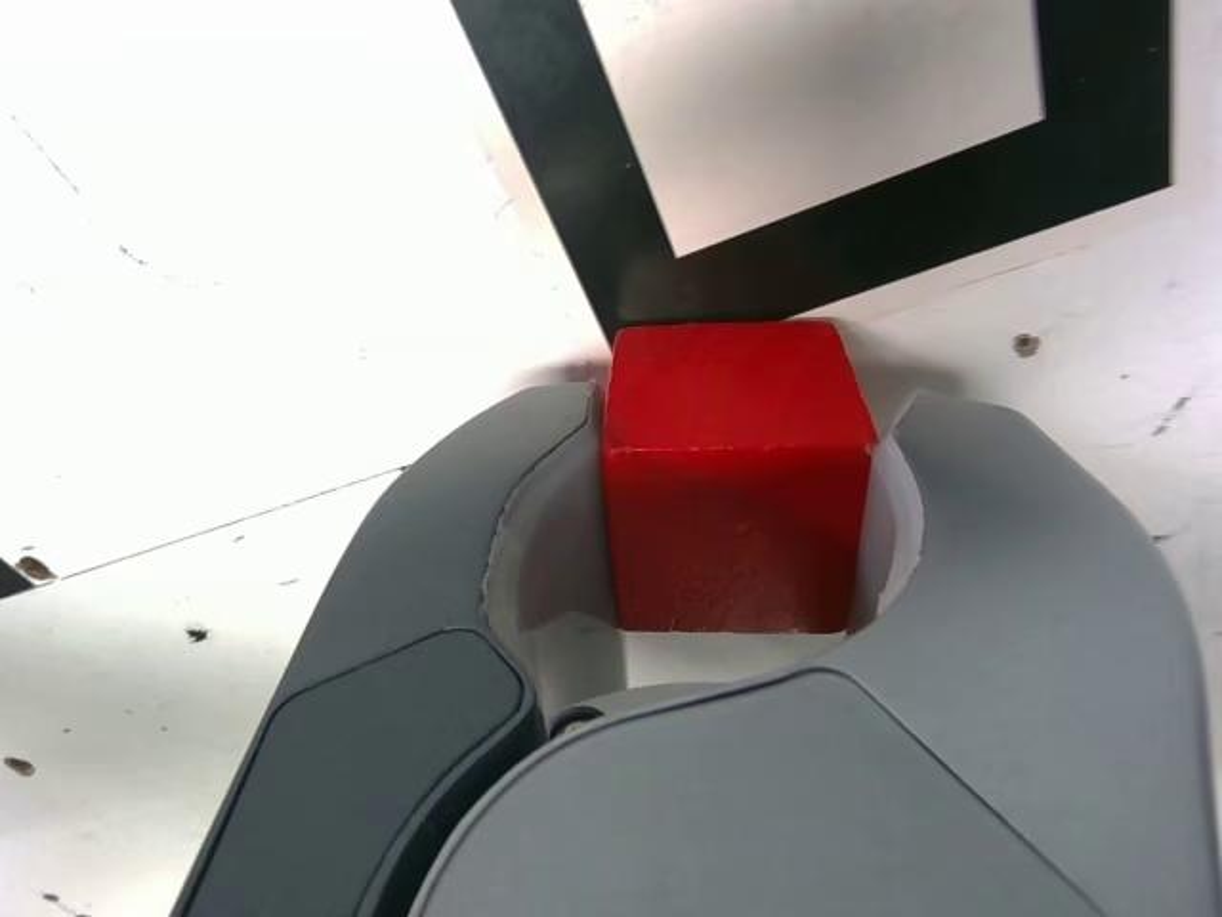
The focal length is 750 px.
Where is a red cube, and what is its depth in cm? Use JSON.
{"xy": [736, 428], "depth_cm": 10.9}
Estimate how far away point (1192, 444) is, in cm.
14.7
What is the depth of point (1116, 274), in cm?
12.9
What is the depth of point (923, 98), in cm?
11.6
